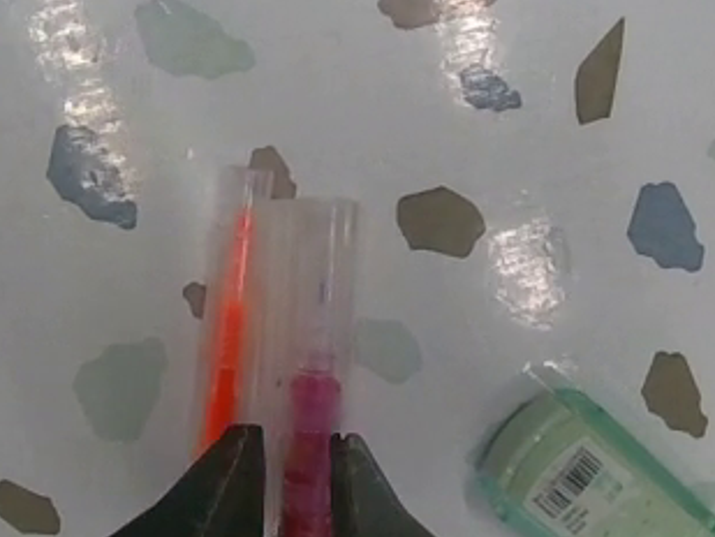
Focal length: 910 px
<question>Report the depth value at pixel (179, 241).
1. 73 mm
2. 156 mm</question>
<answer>2. 156 mm</answer>
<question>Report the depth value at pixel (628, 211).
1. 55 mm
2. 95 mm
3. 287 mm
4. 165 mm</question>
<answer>4. 165 mm</answer>
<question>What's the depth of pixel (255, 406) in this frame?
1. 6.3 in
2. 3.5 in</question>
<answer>1. 6.3 in</answer>
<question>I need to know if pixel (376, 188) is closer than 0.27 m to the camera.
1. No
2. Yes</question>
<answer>2. Yes</answer>
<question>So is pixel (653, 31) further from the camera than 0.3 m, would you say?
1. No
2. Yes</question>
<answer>1. No</answer>
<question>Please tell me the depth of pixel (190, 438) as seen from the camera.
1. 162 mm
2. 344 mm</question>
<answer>1. 162 mm</answer>
